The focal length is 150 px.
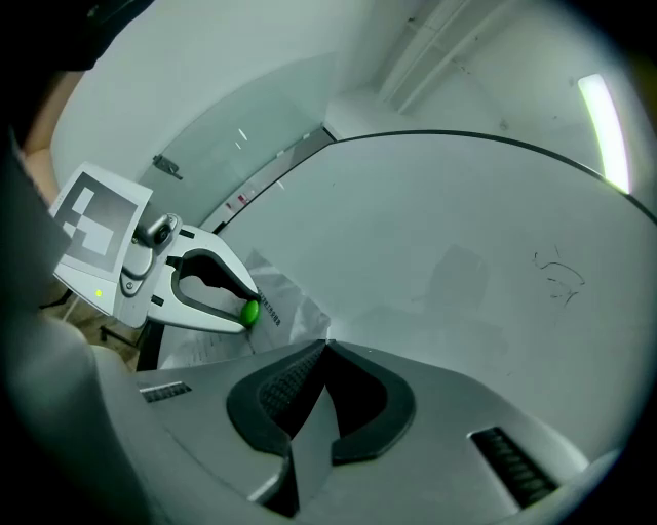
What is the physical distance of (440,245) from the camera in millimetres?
110

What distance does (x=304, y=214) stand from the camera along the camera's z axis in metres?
0.254

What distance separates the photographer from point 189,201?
3.176ft

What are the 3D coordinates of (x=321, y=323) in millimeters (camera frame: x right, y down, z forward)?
(-6, 53, 126)

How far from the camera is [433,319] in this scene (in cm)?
8.4

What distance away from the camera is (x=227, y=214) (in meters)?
1.730

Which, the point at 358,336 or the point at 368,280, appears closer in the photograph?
the point at 358,336

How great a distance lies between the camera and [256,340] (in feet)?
0.461

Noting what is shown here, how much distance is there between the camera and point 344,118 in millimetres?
1406

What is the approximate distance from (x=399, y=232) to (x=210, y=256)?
18.7cm

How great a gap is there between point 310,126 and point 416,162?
5.461 ft

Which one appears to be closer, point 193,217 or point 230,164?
point 230,164

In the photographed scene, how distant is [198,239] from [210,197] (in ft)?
4.937

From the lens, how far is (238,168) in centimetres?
114.2

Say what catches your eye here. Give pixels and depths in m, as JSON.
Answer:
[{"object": "whiteboard", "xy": [462, 226], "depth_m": 0.109}, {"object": "green magnet", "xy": [248, 312], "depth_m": 0.153}]

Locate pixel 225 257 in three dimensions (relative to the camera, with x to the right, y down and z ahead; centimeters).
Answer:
(-10.9, -0.3, 14.5)

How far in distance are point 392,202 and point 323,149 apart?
1.819ft

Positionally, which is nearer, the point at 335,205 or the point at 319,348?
the point at 319,348
